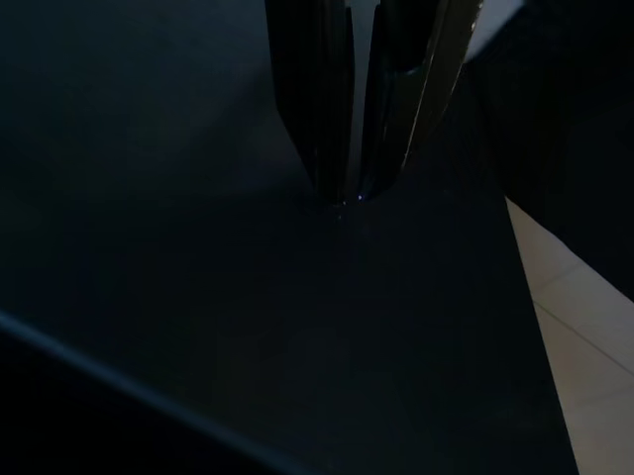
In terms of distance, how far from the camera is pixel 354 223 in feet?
0.372

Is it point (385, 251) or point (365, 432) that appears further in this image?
point (385, 251)

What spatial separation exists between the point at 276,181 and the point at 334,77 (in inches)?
1.59

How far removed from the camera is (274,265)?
94 mm

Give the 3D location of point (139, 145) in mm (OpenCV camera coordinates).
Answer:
(-41, -23, 89)

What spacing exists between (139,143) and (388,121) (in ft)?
0.184

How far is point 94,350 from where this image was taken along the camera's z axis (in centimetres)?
7.0

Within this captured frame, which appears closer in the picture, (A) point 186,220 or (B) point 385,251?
(A) point 186,220

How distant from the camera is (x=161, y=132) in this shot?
0.093 m

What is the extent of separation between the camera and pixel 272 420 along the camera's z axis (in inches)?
3.06

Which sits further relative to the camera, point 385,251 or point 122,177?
point 385,251

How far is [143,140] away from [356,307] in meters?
0.065

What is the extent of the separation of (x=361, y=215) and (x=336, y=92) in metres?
0.050

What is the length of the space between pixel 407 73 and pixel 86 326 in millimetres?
73

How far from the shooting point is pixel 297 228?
10.2cm

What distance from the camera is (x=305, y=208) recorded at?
0.347ft

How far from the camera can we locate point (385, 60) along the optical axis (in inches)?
2.73

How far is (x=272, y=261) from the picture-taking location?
94 mm

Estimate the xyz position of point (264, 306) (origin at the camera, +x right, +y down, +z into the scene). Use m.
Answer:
(-0.012, 0.014, 0.088)

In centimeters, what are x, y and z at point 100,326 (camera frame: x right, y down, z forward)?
(-4.0, 1.5, 7.1)

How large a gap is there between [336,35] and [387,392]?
78mm
